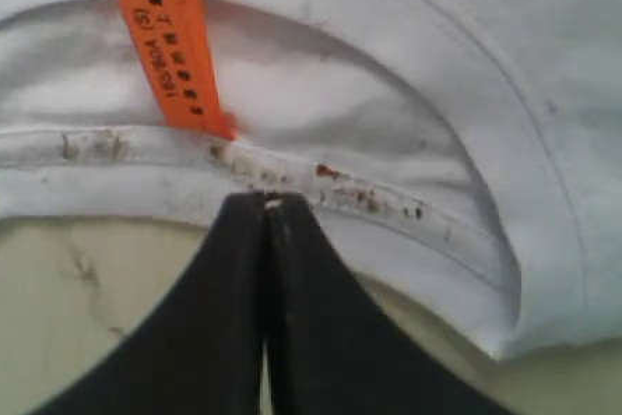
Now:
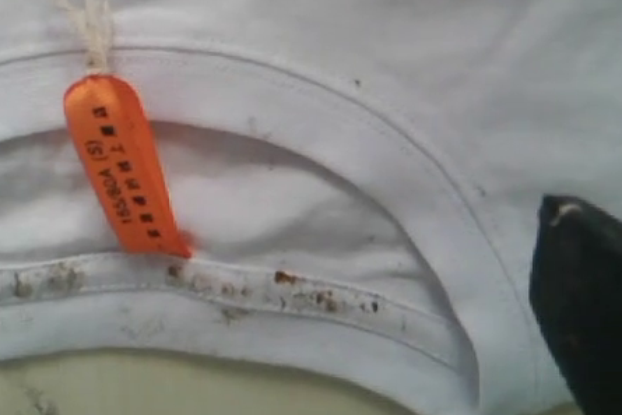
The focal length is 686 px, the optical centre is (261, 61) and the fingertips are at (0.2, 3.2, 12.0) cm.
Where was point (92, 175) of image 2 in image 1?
[139, 44]
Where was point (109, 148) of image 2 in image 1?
[156, 18]
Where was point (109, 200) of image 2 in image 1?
[155, 72]
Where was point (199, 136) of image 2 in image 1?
[252, 18]
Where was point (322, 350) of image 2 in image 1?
[359, 248]
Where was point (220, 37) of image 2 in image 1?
out of view
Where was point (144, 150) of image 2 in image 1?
[192, 25]
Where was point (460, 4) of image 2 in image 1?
out of view
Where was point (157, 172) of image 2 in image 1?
[204, 49]
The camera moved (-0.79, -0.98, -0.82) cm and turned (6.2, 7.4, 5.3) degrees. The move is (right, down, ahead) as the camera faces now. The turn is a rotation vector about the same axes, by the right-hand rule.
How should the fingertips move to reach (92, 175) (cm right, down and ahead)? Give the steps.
Match in image 1: (139, 44)
Lens distortion: small
Without the rotation = (139, 44) rotated by (-6.2, -7.4, -5.3) degrees = (47, 135)
Disparity in x = 47 − 92 = -45 px
Pixels from centre = 47 − 261 = -214 px
Depth = (focal length × move right − pixels from centre × move ahead) / disparity = (686 × (-0.79) − (-214) × (-0.82)) / (-45) = (-541.94 − 175.48) / (-45) = -717.42 / (-45) = 15.9 cm
Right of the camera = (x − centre x) × depth / focal length = (92 − 261) × 15.9 / 686 = -3.9 cm
Down from the camera = (y − centre y) × depth / focal length = (175 − 61) × 15.9 / 686 = 2.6 cm
From the fingertips = (right, down, depth) − fingertips = (-3.9, 2.6, 15.9) − (0.2, 3.2, 12.0) = (-4.1, -0.6, 3.9) cm
Would closing now pinch that exact spot? no
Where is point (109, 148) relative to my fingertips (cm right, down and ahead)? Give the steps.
Match in image 1: (156, 18)
Lens distortion: small
Without the rotation = (156, 18) rotated by (-6.2, -7.4, -5.3) degrees = (63, 107)
Disparity in x = 63 − 109 = -46 px
Pixels from centre = 63 − 261 = -198 px
Depth = (focal length × move right − pixels from centre × move ahead) / disparity = (686 × (-0.79) − (-198) × (-0.82)) / (-46) = (-541.94 − 162.36) / (-46) = -704.3 / (-46) = 15.3 cm
Right of the camera = (x − centre x) × depth / focal length = (109 − 261) × 15.3 / 686 = -3.4 cm
Down from the camera = (y − centre y) × depth / focal length = (148 − 61) × 15.3 / 686 = 1.9 cm
From the fingertips = (right, down, depth) − fingertips = (-3.4, 1.9, 15.3) − (0.2, 3.2, 12.0) = (-3.6, -1.3, 3.3) cm
Would closing now pinch that exact spot? no
